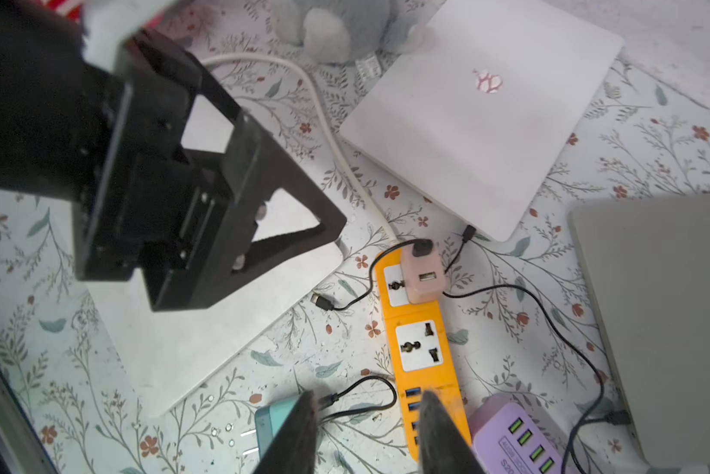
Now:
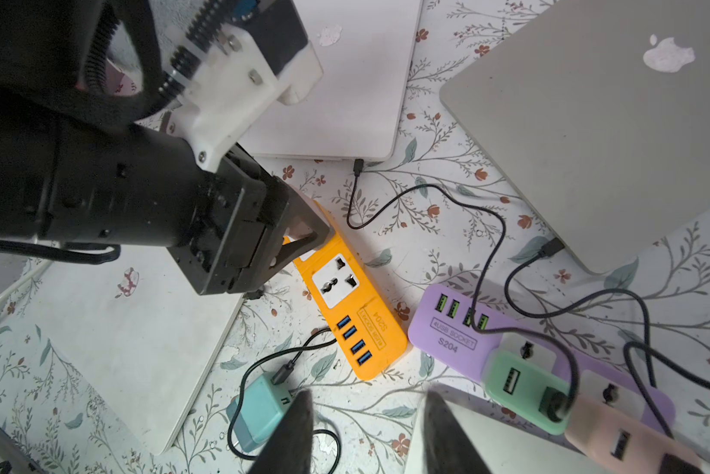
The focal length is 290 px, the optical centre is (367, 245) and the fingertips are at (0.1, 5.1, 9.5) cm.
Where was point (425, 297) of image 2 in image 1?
[496, 407]
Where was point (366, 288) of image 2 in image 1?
[448, 371]
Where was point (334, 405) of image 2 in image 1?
[361, 456]
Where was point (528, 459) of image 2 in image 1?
out of view
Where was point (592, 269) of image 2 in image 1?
[647, 458]
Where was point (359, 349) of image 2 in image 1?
[418, 425]
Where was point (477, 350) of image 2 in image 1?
out of view
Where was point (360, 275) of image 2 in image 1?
[446, 354]
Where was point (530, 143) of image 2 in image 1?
[636, 312]
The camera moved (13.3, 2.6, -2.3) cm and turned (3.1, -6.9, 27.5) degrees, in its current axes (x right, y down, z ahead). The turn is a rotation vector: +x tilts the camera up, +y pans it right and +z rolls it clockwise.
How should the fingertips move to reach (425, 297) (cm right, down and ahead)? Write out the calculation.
In image 1: (496, 407)
Lens distortion: small
With the camera's turn undone = (496, 407) rotated by (-3.1, 6.9, -27.5) degrees = (617, 345)
Parallax in x = 617 - 425 = 192 px
Pixels from centre = 617 - 367 = 250 px
Depth = (focal length * move right - pixels from centre * move ahead) / parallax = (290 * 13.3 - 250 * (-2.3)) / 192 = (3857 - (-575)) / 192 = 4432 / 192 = 23.1 cm
Right of the camera: about 4.6 cm
Down from the camera: about 3.9 cm
Offset = (right, down, depth) - fingertips = (4.6, 3.9, 23.1) - (0.1, 5.1, 9.5) = (4.5, -1.2, 13.6) cm
Between the fingers? no
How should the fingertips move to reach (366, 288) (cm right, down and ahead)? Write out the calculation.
In image 1: (448, 371)
Lens distortion: small
With the camera's turn undone = (448, 371) rotated by (-3.1, 6.9, -27.5) degrees = (546, 332)
Parallax in x = 546 - 366 = 180 px
Pixels from centre = 546 - 367 = 179 px
Depth = (focal length * move right - pixels from centre * move ahead) / parallax = (290 * 13.3 - 179 * (-2.3)) / 180 = (3857 - (-411.7)) / 180 = 4268.7 / 180 = 23.7 cm
Right of the camera: about -0.1 cm
Down from the camera: about 3.3 cm
Offset = (right, down, depth) - fingertips = (-0.1, 3.3, 23.7) - (0.1, 5.1, 9.5) = (-0.2, -1.8, 14.2) cm
Between the fingers? no
